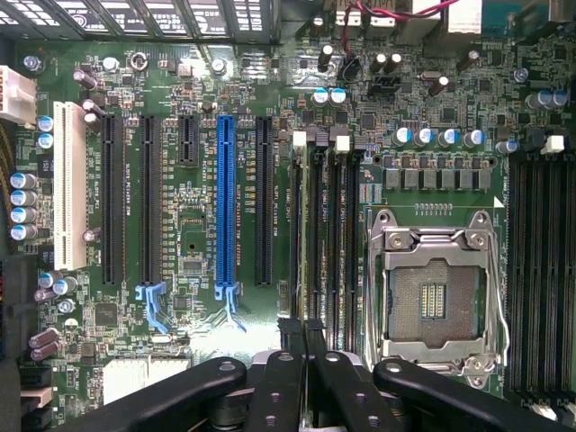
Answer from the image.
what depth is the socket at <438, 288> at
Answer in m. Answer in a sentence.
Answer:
The distance between the lens and the socket at <438, 288> is 0.199 metres.
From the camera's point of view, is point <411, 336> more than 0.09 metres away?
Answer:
yep
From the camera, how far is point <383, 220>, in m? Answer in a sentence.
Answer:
The distance from the camera to point <383, 220> is 0.199 metres.
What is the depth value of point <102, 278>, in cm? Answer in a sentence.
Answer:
Point <102, 278> appears at a camera distance of 18.9 centimetres.
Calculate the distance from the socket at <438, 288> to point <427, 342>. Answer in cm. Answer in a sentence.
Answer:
The socket at <438, 288> and point <427, 342> are 3.1 centimetres apart.
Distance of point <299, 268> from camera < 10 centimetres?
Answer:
nope
